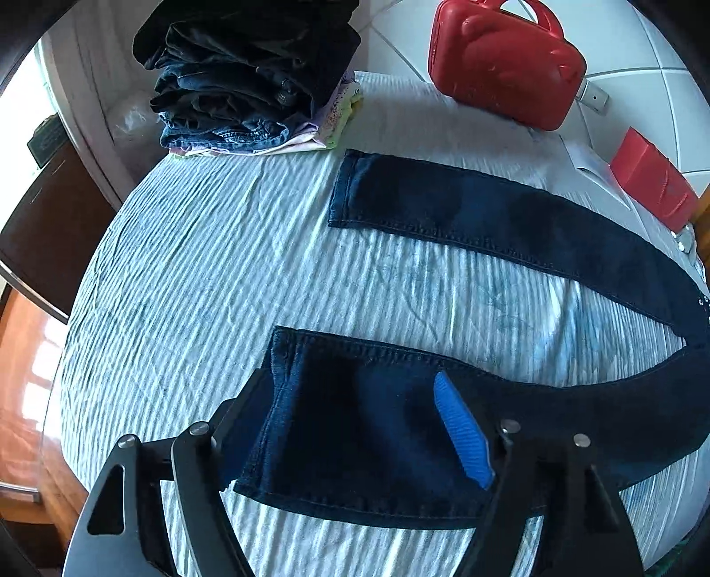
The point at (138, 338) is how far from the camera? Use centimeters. 18.6 centimeters
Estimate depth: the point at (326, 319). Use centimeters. 19.7 centimeters
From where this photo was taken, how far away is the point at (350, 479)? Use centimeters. 14.2 centimeters
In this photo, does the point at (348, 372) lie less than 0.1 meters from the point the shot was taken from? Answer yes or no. no
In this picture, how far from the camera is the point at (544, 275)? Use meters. 0.217 meters
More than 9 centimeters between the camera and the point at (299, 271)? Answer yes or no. yes
